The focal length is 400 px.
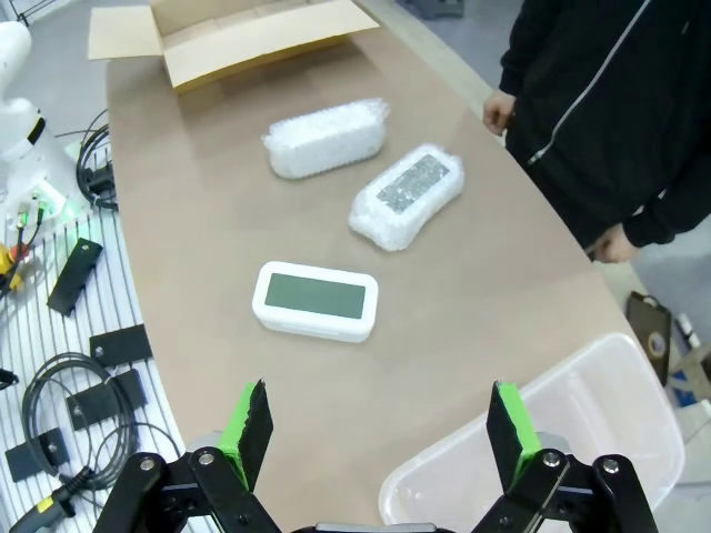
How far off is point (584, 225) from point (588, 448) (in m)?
0.419

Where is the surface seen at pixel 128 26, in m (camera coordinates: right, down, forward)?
(-0.424, -0.467, 0.566)

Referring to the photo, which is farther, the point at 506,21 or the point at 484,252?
the point at 506,21

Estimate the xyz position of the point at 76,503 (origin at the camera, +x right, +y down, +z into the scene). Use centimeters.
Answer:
(-45.0, 36.7, 46.3)

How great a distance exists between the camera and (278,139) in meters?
0.497

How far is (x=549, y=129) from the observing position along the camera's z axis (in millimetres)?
610

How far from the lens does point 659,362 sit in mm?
1374

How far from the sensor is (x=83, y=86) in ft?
5.508

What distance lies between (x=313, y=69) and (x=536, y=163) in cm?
44.0

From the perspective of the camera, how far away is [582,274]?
1.727ft

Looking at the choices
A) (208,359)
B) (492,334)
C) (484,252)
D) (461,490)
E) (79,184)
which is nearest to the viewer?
(461,490)

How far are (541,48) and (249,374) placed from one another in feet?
2.425

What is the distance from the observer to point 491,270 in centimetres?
52.0

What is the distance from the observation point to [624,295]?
1520 mm

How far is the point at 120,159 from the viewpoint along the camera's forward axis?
0.572 metres

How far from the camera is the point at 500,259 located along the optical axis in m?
0.528

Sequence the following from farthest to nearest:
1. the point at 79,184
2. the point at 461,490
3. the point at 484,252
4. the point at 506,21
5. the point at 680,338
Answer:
the point at 506,21
the point at 680,338
the point at 79,184
the point at 484,252
the point at 461,490

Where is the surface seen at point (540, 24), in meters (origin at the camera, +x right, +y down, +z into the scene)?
(0.337, -0.457, 0.581)

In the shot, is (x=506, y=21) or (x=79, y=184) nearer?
(x=79, y=184)

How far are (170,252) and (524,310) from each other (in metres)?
0.478

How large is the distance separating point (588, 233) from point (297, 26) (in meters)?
0.643

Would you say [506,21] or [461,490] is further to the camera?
[506,21]

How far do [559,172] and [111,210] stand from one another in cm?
84.9
